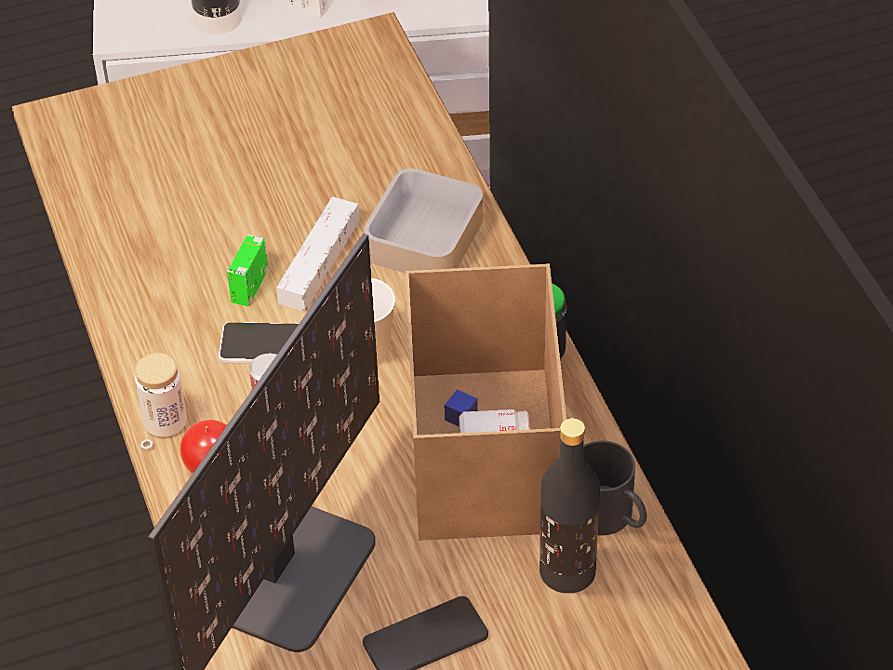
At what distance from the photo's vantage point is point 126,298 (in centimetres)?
332.6

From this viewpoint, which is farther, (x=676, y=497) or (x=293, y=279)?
(x=676, y=497)

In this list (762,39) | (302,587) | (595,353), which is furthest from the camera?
(762,39)

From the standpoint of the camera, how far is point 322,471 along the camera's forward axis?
295.3 centimetres

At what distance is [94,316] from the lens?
3.302 metres

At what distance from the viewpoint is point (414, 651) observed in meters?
2.878

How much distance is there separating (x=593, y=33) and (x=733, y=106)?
0.518 m

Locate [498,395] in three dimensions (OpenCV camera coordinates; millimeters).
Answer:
(75, 87, 3178)

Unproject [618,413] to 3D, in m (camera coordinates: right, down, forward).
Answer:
(0.293, 0.134, 3.760)

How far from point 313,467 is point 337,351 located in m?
0.167

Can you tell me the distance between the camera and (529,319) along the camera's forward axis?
3127 millimetres

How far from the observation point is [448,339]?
3.149 metres

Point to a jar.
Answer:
[160, 395]

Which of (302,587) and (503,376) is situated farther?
(503,376)

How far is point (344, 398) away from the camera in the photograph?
294.3cm

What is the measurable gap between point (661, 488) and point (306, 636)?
0.926 meters

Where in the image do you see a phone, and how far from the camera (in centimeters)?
[426, 636], 289.3 centimeters

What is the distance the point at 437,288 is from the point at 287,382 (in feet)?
1.313

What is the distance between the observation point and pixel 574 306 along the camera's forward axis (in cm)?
384.0
